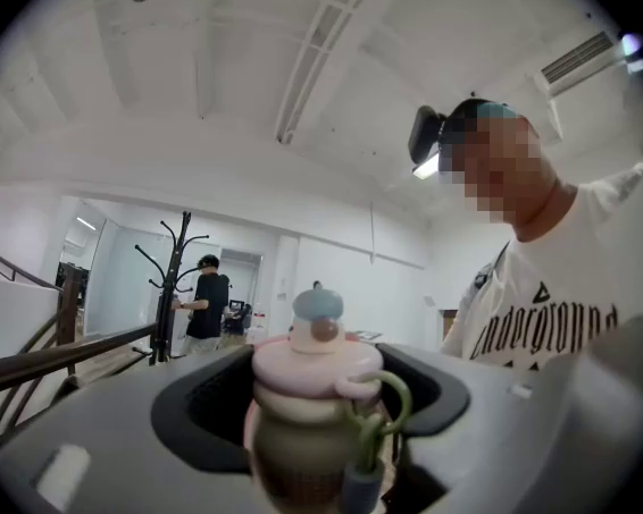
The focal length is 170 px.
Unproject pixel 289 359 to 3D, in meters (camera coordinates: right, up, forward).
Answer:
(-0.017, -0.056, 0.083)

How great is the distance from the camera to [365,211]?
2.44 metres

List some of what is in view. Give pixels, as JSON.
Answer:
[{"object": "bottle", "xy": [315, 430]}]

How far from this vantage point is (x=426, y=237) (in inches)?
117.27

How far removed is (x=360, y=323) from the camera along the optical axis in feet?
6.84

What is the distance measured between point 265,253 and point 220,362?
370.1 centimetres

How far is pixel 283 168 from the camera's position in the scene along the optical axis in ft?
6.71

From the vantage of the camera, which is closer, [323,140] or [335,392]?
[335,392]

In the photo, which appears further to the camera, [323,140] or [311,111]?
[323,140]

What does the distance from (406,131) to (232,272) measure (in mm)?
4651

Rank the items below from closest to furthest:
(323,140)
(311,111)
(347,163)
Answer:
(311,111) < (323,140) < (347,163)

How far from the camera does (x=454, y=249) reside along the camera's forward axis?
244.7 cm

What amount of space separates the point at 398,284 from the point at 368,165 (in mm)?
1863

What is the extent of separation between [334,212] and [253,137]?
151.3cm

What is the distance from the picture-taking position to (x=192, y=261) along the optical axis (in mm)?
2987

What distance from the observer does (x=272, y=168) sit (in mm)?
1975

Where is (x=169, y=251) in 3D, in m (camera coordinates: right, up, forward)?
(-3.045, 0.146, 2.744)

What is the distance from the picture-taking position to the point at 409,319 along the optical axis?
2479mm
